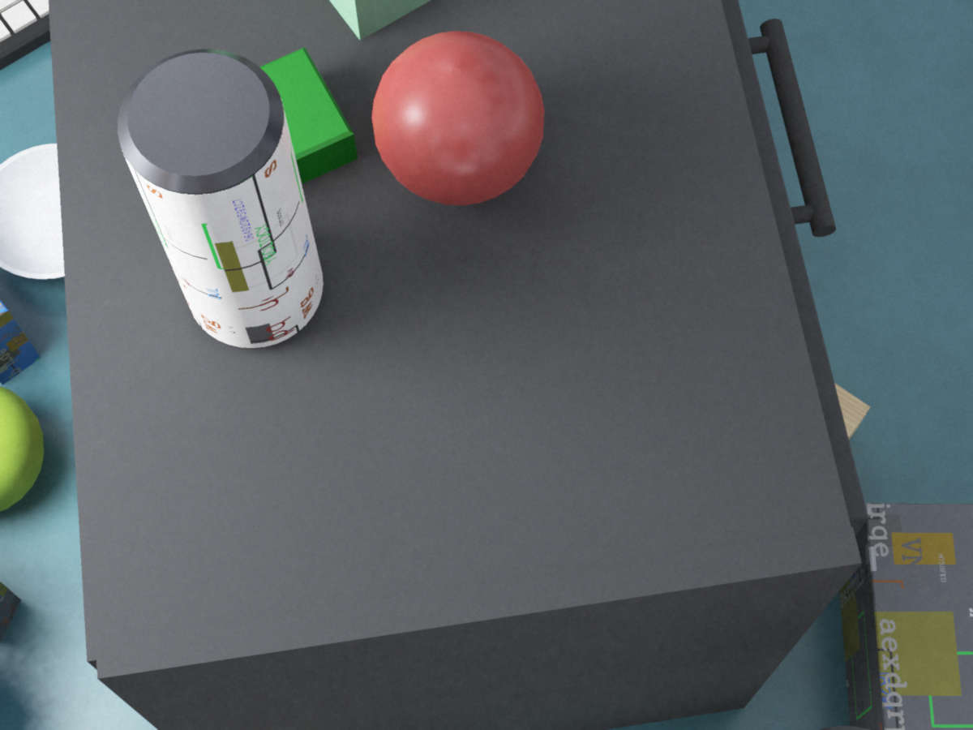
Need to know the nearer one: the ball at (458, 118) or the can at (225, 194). The can, I think.
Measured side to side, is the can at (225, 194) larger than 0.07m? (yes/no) No
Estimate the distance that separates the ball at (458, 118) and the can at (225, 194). My estimate is 0.117m.
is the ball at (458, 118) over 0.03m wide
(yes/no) Yes
